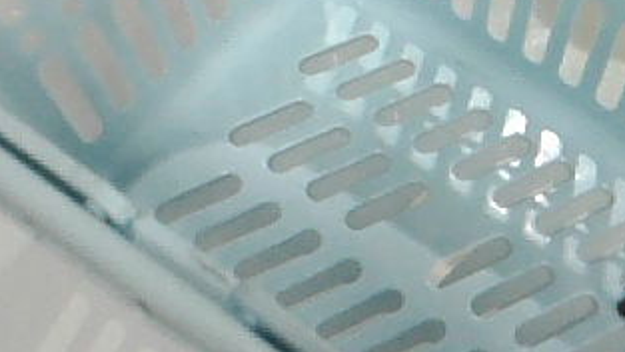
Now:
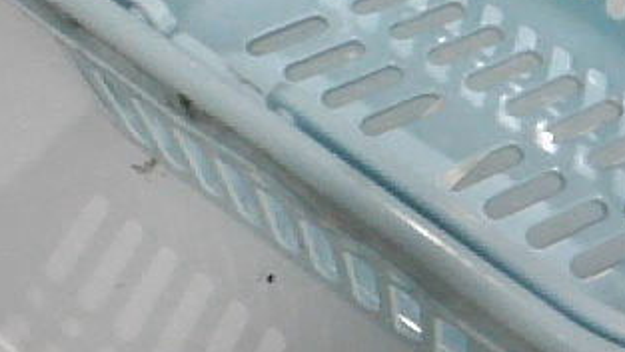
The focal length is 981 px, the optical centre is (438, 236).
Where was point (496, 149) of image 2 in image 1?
[483, 241]
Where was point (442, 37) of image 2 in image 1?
[429, 122]
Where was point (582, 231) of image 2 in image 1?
[571, 328]
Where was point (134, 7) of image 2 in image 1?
[90, 201]
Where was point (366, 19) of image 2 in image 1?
[351, 104]
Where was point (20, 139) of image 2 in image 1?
[0, 234]
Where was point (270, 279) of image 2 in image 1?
out of view
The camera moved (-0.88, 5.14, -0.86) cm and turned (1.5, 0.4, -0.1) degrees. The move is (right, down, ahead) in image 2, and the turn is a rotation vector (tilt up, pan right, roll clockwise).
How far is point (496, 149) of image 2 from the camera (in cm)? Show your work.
Same point in image 1: (483, 241)
Lens distortion: small
With the camera's turn undone = (483, 241) rotated by (-1.5, -0.4, 0.1) degrees = (476, 267)
Parallax in y = 267 - 149 = 118 px
Pixels from centre = 267 - 236 = 31 px
Depth = (focal length * move down - pixels from centre * move ahead) / parallax = (981 * 5.14 - 31 * (-0.86)) / 118 = (5042.34 - (-26.66)) / 118 = 5069 / 118 = 43.0 cm
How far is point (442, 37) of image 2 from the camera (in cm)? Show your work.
Same point in image 1: (429, 122)
Lens distortion: small
With the camera's turn undone = (429, 122) rotated by (-1.5, -0.4, 0.1) degrees = (422, 148)
Parallax in y = 148 - 37 = 111 px
Pixels from centre = 148 - 236 = -88 px
Depth = (focal length * move down - pixels from centre * move ahead) / parallax = (981 * 5.14 - (-88) * (-0.86)) / 111 = (5042.34 - 75.68) / 111 = 4966.66 / 111 = 44.7 cm
